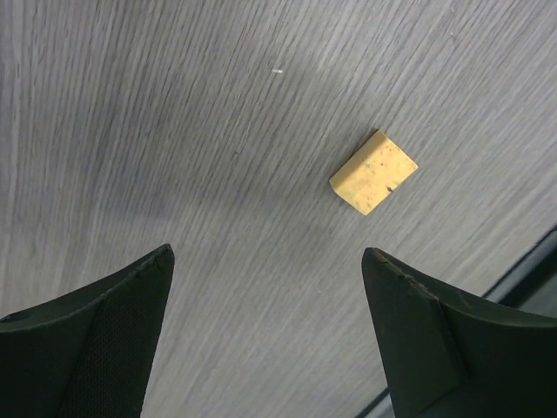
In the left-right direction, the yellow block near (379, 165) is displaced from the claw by 5 cm to the right.
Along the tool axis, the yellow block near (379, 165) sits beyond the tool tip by 3 cm.
